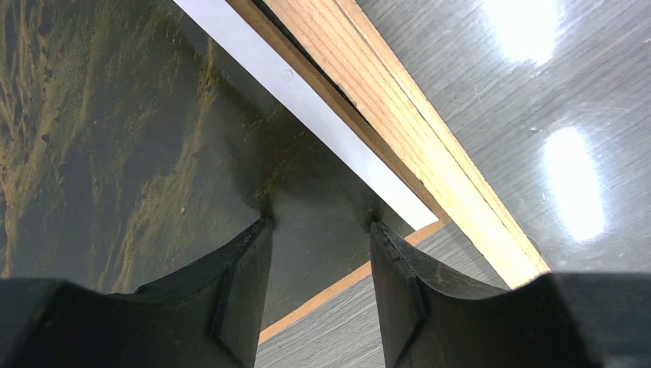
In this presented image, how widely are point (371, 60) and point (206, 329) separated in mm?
84

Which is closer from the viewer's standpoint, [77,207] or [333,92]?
[333,92]

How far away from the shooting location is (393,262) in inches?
3.73

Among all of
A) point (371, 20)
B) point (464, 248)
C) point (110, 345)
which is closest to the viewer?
point (110, 345)

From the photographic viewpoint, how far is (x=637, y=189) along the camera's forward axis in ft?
0.490

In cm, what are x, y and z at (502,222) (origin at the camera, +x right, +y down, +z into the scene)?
(7.1, 1.5, 13.3)

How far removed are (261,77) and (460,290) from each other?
0.299ft

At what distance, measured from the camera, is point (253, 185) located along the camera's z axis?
5.50 inches

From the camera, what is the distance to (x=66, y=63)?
0.112m

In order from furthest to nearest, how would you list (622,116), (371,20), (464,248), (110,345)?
1. (464,248)
2. (622,116)
3. (371,20)
4. (110,345)

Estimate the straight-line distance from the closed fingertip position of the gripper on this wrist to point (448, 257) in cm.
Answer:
7.1

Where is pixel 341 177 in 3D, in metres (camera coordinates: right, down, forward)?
(0.007, -0.004, 0.138)

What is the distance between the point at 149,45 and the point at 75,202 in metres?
0.081

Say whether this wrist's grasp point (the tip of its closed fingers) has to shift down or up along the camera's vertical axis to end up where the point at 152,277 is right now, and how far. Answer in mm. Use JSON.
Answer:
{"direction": "down", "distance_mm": 29}

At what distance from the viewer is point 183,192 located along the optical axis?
141 mm

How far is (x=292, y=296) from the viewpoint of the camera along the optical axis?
0.583 ft

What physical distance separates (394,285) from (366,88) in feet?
0.197

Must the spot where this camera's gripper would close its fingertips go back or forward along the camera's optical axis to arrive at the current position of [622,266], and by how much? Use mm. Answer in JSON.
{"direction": "forward", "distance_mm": 26}

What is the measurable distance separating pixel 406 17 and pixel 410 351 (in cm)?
10.1

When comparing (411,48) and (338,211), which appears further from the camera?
(338,211)

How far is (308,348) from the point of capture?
0.208 metres

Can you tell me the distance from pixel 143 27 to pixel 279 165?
6.6 cm

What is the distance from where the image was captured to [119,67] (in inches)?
4.46

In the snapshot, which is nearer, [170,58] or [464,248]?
[170,58]

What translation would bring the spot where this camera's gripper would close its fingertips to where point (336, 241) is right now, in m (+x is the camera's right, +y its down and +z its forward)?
(0.008, 0.008, 0.008)

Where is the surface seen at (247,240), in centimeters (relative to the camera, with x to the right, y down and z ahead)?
(-2.7, 1.9, 11.3)

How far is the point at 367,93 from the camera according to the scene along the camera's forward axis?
10.4 centimetres
